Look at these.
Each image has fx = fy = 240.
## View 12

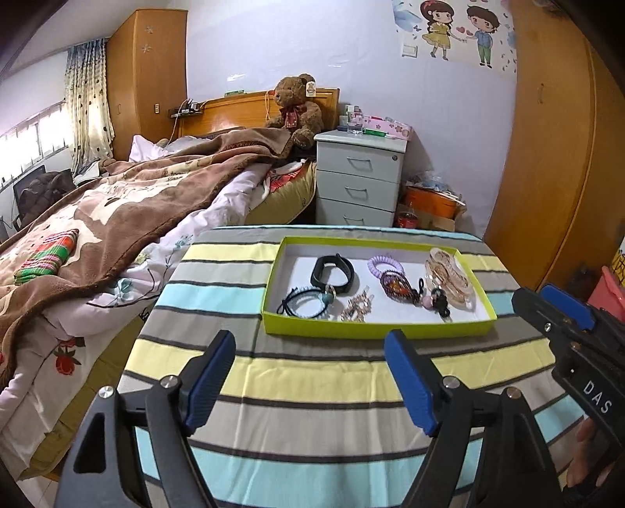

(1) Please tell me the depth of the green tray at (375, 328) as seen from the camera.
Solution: The camera sees the green tray at (375, 328) at a depth of 9.0in.
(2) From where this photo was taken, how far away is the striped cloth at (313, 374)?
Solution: Looking through the camera, the striped cloth at (313, 374) is about 8.5in away.
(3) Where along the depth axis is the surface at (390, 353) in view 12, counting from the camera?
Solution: The surface at (390, 353) in view 12 sits 4.2in from the camera.
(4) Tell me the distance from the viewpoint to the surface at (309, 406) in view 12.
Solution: In camera coordinates, the surface at (309, 406) in view 12 has a depth of 7.5in.
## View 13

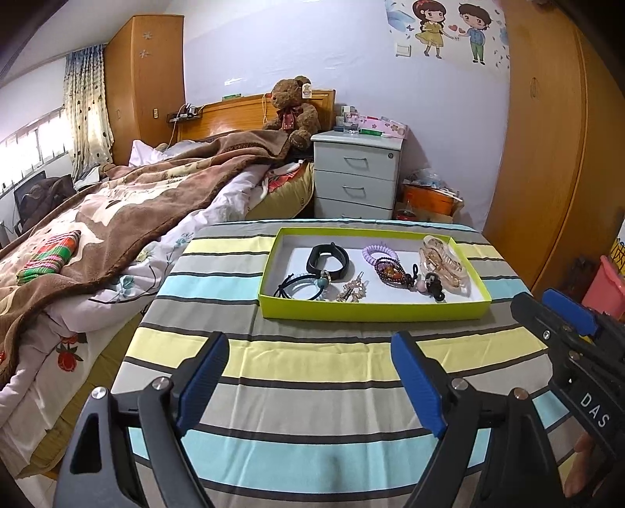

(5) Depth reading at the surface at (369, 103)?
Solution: The z-distance from the camera to the surface at (369, 103) is 45.5in.
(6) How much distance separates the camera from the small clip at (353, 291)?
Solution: The depth at the small clip at (353, 291) is 11.3in.
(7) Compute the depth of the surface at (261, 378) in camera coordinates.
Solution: Measured from the camera, the surface at (261, 378) is 8.0in away.
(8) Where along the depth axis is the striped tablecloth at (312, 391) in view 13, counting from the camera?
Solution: The image puts the striped tablecloth at (312, 391) in view 13 at a depth of 7.7in.
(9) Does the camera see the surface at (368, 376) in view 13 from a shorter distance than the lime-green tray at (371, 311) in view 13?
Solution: Yes.
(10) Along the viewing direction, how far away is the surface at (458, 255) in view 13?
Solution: The image puts the surface at (458, 255) in view 13 at a depth of 12.4in.
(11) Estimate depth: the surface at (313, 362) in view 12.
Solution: The estimated depth of the surface at (313, 362) in view 12 from the camera is 9.0in.
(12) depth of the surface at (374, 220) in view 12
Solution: Seen from the camera, the surface at (374, 220) in view 12 lies at a depth of 43.0in.
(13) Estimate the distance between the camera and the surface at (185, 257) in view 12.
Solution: The depth of the surface at (185, 257) in view 12 is 14.3in.
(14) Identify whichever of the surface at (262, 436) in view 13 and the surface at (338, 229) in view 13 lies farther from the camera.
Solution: From the camera's viewpoint, the farther of the surface at (262, 436) in view 13 and the surface at (338, 229) in view 13 is the surface at (338, 229) in view 13.
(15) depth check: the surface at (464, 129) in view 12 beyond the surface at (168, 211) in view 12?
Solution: Yes.
